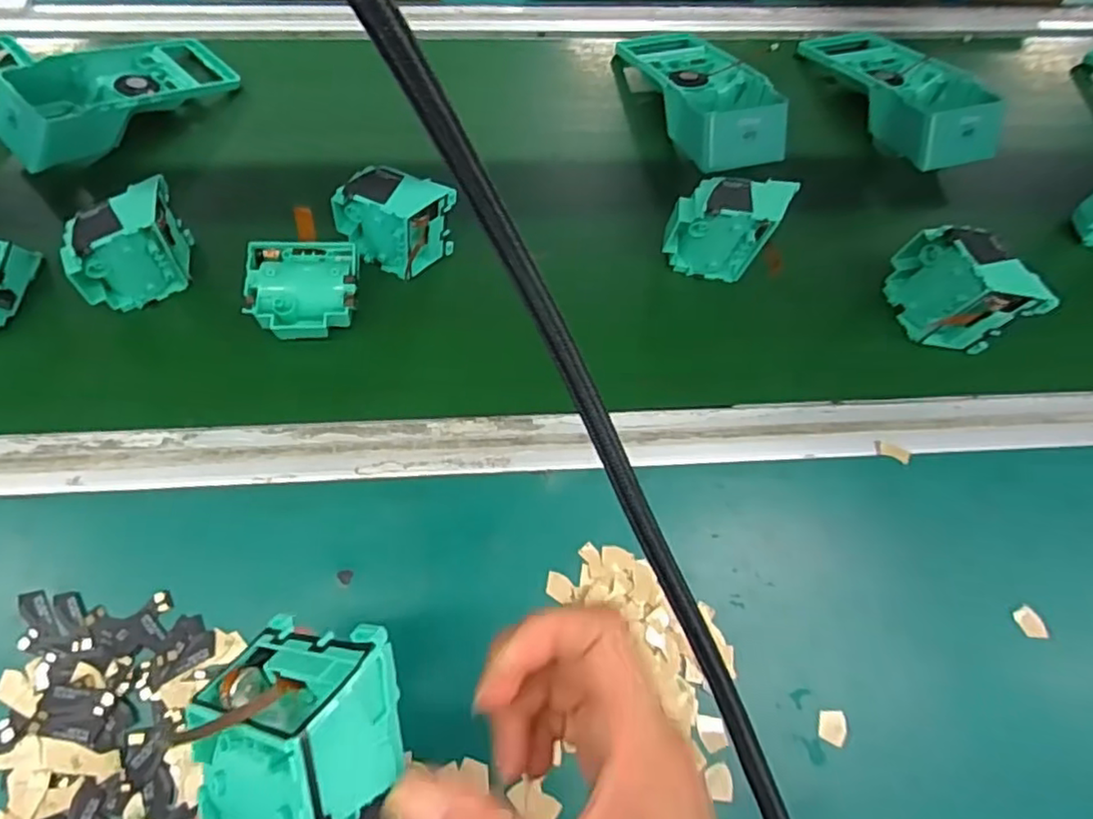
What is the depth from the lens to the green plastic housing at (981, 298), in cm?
45.2
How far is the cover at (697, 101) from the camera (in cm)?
56.0
